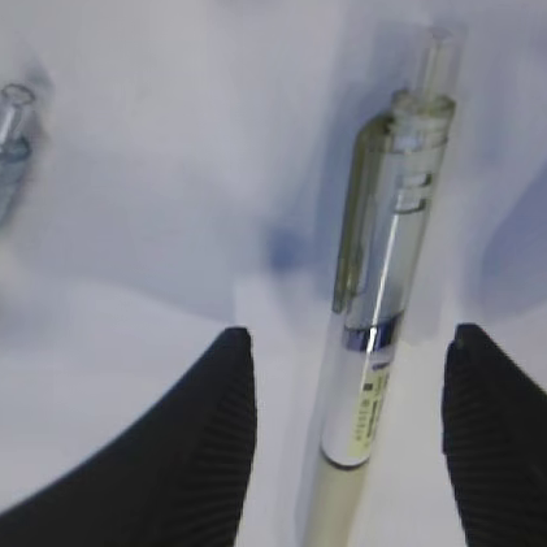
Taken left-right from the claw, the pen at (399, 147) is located 0.9 centimeters right.
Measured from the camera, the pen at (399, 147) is 10.8 centimeters away.
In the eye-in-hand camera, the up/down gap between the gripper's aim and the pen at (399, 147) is 3.8 centimeters up.
